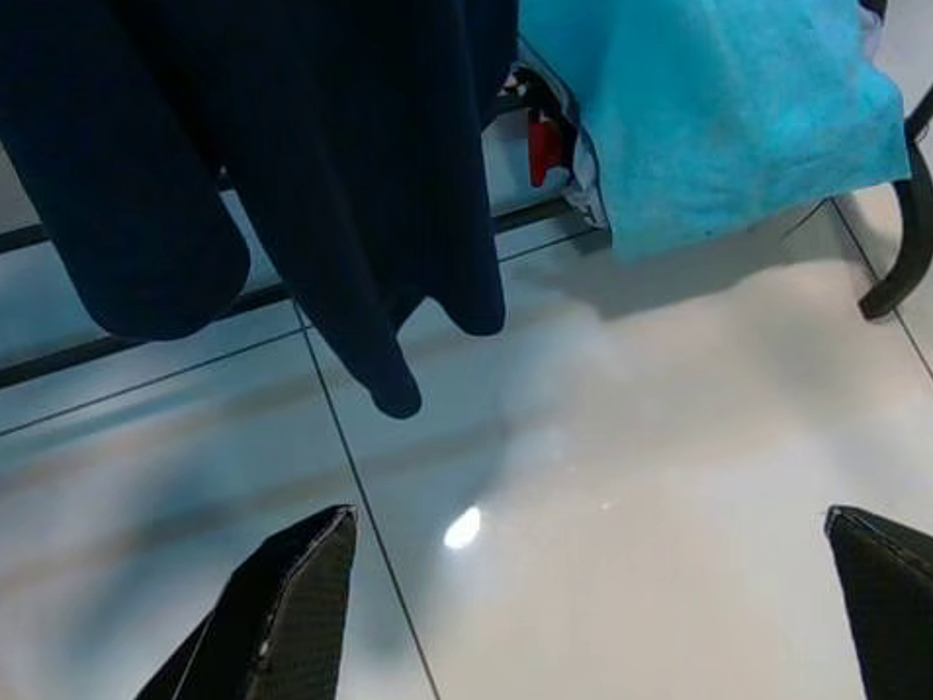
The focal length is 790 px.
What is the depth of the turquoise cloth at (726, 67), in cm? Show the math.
Actual size ≈ 24.7 cm
Endpoints: (582, 113), (858, 27)
Size in the image = √((858 - 582)² + (113 - 27)²) = 289 px
Distance from the camera = focal length · actual size / size in the image = 790 · 24.7 / 289 = 67.5 cm
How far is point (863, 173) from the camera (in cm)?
72.0
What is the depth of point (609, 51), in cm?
65.8
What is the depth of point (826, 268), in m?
0.878
